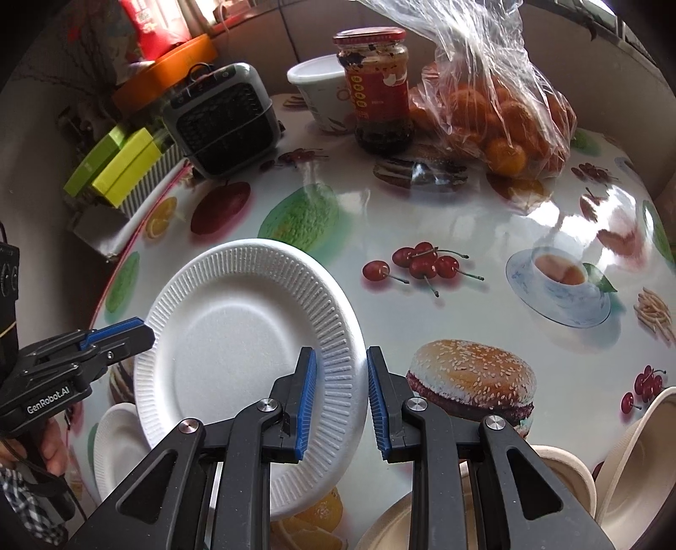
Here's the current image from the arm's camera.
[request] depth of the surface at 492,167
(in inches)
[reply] about 7.7 in
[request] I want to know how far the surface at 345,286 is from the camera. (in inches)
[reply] about 7.3 in
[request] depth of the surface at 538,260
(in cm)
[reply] about 15.8 cm
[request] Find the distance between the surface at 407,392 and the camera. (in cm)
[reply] about 8.7 cm
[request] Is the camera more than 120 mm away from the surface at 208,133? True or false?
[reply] true
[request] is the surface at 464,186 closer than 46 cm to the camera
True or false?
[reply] true
